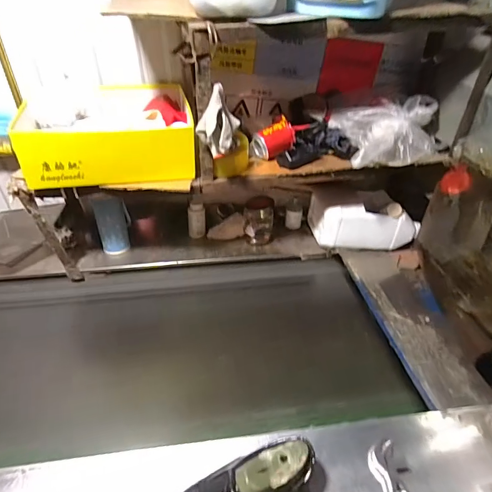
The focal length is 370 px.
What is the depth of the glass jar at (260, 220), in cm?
102.1
